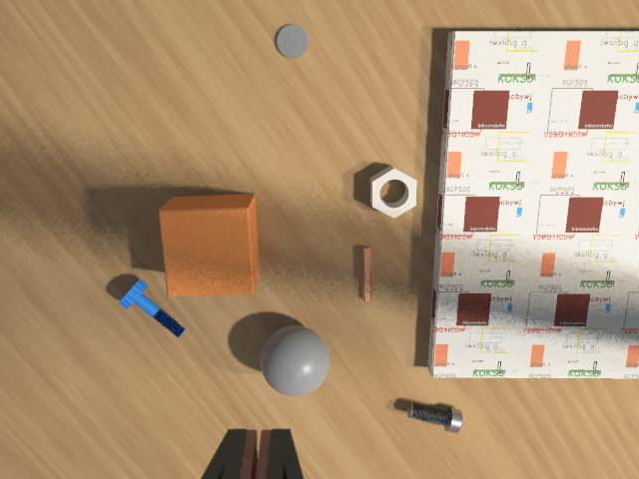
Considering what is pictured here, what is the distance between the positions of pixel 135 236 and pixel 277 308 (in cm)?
9.9

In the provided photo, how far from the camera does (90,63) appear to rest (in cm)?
33.9

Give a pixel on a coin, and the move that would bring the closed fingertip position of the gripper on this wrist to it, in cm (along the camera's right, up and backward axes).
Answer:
[293, 41], offset (-0.2, 15.8, -20.5)

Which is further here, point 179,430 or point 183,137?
point 179,430

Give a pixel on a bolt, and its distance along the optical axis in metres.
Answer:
(150, 307), 0.366 metres

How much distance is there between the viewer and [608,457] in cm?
41.3

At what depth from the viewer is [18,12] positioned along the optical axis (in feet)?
1.085

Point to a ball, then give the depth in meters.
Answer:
[295,360], 0.346 meters

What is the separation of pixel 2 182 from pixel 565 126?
332 millimetres

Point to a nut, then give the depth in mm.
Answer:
(396,206), 353 mm

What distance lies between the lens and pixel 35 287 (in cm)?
37.6

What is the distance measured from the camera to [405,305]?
0.381 meters

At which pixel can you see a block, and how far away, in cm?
(210, 244), 32.9 cm

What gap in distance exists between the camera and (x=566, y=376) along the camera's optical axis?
0.381 m

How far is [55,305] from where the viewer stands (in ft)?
1.244

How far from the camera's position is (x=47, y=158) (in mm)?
353

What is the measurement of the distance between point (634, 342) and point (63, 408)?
1.224 ft

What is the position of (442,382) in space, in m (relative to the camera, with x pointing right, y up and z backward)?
(0.082, -0.095, -0.396)

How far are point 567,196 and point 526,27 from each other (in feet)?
0.323

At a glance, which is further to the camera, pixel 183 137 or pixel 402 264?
pixel 402 264

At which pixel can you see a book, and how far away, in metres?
(563, 200), 0.349 metres

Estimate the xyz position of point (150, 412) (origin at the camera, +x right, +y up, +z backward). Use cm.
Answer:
(-11.4, -11.7, -40.1)

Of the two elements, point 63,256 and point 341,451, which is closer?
point 63,256
